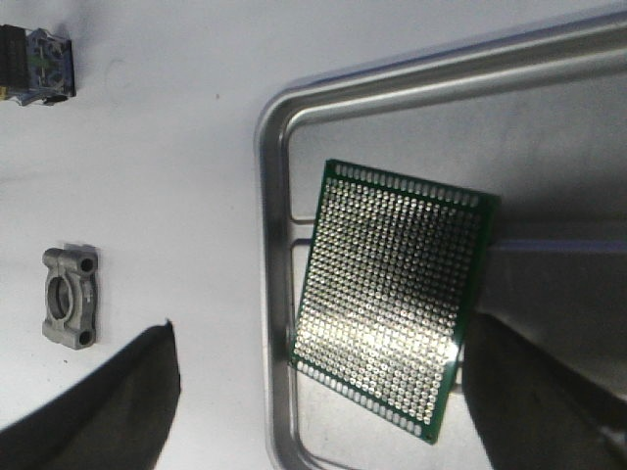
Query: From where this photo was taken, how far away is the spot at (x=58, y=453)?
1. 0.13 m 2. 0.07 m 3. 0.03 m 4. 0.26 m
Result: 2.
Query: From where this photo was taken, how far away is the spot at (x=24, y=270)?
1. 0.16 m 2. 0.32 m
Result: 2.
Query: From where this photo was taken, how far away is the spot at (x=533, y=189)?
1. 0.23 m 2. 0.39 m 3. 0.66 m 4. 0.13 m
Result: 4.
